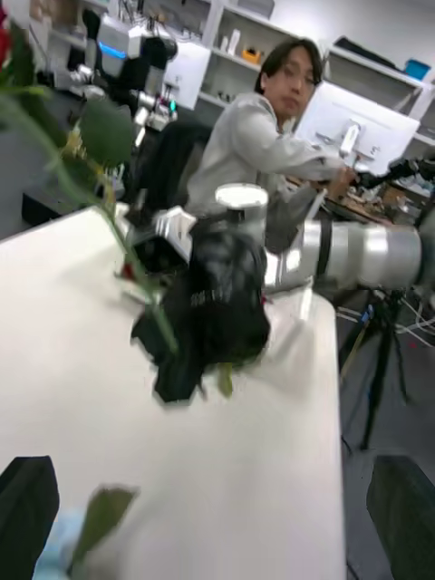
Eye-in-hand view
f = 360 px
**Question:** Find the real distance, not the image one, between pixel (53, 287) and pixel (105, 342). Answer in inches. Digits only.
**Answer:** 6.3

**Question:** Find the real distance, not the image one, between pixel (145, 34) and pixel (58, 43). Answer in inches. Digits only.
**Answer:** 209.2

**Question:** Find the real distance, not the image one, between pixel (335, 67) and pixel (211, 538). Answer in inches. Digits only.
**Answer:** 237.2

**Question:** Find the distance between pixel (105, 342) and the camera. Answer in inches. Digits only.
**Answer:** 22.9

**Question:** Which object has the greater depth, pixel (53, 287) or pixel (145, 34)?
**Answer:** pixel (145, 34)

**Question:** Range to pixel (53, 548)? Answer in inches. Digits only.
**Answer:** 11.7

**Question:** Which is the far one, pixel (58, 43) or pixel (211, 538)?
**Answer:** pixel (58, 43)

